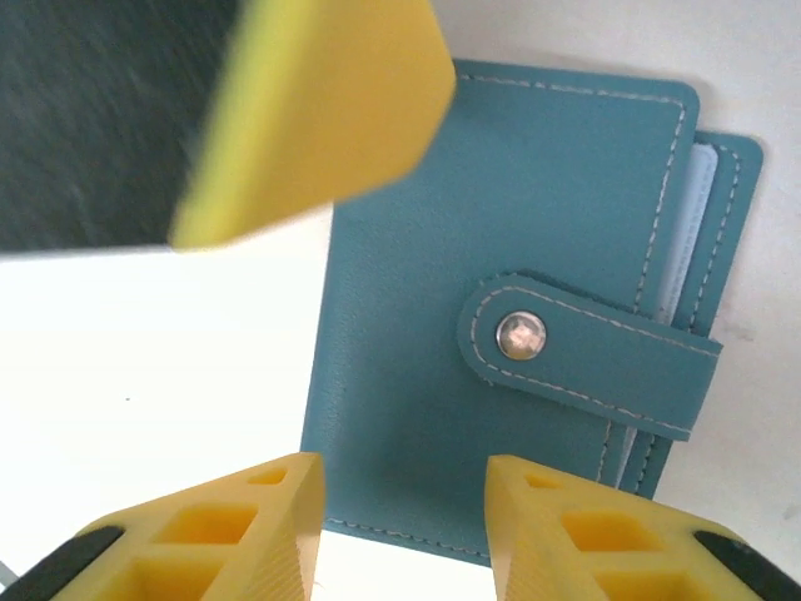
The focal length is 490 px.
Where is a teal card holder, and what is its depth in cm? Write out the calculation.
Position in the image: (538, 209)
Edge pixels: (467, 559), (572, 72)
Span in the image = √((572 − 467)² + (559 − 72)²) = 498 px
Real span ≈ 10.6 cm
Distance = focal length × real span ÷ span in the image = 490 × 10.6 ÷ 498 = 10.4 cm
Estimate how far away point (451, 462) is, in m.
0.106
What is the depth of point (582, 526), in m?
0.071
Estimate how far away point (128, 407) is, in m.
0.146
